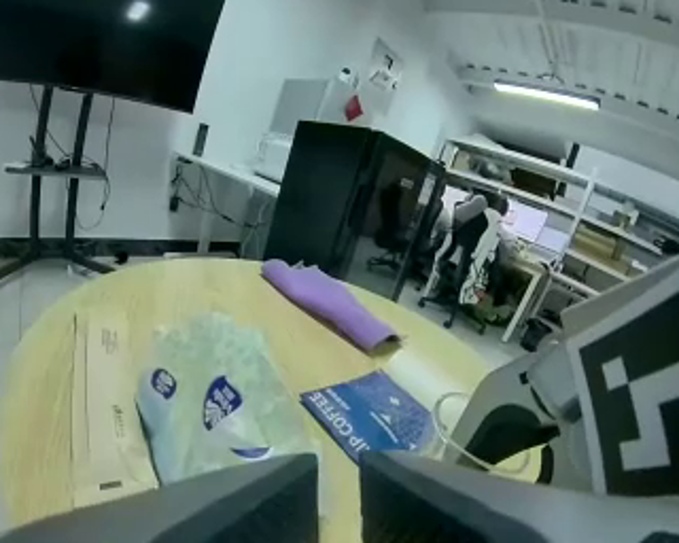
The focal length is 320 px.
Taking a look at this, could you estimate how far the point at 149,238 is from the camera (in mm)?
3235

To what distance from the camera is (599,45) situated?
11.534ft

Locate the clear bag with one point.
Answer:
[202, 399]

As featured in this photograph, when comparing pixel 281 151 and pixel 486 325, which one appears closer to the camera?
pixel 281 151

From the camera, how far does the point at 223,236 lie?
3889 millimetres

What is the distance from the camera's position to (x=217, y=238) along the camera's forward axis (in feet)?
12.59

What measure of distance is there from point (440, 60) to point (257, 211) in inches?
182.21

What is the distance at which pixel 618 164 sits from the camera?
5.63 metres

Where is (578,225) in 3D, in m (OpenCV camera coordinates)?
(4.625, -0.956, 5.387)

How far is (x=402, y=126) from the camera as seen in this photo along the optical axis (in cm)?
541.4

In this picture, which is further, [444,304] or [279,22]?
[444,304]

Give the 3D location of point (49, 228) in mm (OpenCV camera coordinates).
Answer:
(-2705, -451, 2434)

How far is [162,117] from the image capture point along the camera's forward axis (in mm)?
2839

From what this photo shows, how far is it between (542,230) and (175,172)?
5891 millimetres

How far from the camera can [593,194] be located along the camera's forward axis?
552.8cm

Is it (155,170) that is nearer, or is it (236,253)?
(155,170)

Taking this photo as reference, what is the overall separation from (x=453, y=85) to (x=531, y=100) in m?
1.83

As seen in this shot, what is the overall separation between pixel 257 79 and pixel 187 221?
181.3cm
